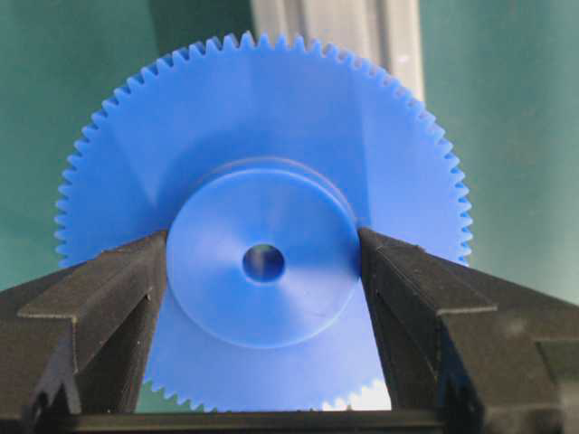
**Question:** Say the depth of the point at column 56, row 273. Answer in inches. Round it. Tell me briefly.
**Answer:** About 5in from the camera.

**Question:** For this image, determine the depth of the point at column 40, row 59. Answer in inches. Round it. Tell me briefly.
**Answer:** 10in or so.

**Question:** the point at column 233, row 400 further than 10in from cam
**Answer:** No.

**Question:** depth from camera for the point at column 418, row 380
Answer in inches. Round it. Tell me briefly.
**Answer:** Maybe 5in.

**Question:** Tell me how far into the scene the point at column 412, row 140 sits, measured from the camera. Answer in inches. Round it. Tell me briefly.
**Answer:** It's roughly 6in from the lens.

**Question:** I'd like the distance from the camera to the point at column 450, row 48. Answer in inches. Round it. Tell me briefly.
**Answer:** Looks like 9in.

